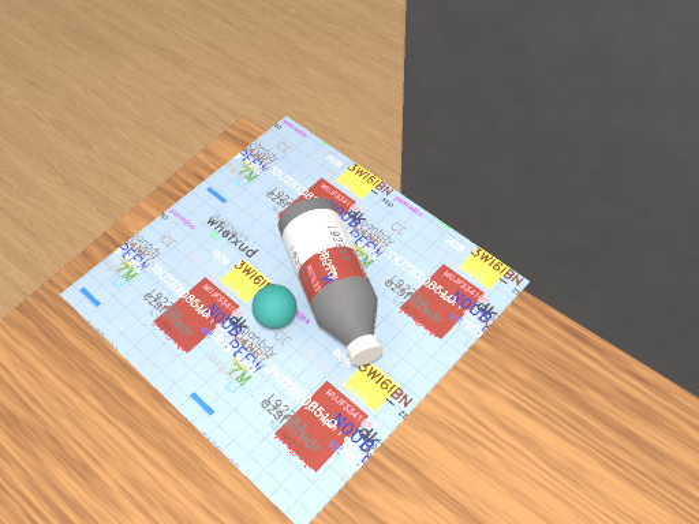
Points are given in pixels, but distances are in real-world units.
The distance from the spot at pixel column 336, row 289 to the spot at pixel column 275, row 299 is 6.1 centimetres.
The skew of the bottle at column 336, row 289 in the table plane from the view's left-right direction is 69 degrees.
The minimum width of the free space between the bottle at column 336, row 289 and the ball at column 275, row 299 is 1.0 centimetres.
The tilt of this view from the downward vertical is 33 degrees.
